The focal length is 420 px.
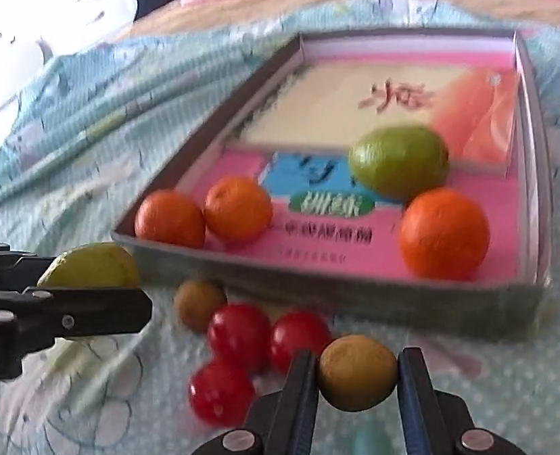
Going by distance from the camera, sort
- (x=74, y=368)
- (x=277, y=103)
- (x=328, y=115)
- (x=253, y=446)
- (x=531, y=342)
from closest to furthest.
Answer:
1. (x=253, y=446)
2. (x=531, y=342)
3. (x=74, y=368)
4. (x=328, y=115)
5. (x=277, y=103)

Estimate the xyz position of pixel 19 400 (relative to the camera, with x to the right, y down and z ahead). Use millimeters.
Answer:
(-163, 97, 198)

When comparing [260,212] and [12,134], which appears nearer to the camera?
[260,212]

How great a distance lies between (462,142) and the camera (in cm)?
23.3

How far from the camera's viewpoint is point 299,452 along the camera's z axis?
8.0 cm

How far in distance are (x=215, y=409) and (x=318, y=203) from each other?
133mm

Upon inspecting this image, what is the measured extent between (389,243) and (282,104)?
0.175 metres

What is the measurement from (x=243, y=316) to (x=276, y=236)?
63mm

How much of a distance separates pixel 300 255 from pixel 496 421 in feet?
0.416

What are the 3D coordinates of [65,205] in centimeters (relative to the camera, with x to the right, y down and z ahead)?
(-17.5, -2.0, 30.5)

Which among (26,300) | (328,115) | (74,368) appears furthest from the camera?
(328,115)

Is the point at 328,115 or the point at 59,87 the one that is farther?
the point at 59,87

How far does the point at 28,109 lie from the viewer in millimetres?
545

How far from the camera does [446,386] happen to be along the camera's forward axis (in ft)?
0.452

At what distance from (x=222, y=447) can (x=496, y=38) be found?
0.391 m

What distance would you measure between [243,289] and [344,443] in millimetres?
90

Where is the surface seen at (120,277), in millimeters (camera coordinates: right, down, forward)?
(-65, 19, 159)

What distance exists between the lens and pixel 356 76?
0.336 metres

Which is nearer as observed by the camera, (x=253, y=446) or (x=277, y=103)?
(x=253, y=446)

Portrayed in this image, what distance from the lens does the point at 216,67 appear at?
0.422m

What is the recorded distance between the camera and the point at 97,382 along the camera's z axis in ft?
0.625

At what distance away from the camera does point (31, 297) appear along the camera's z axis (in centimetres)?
12.2

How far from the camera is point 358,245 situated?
20.9 cm
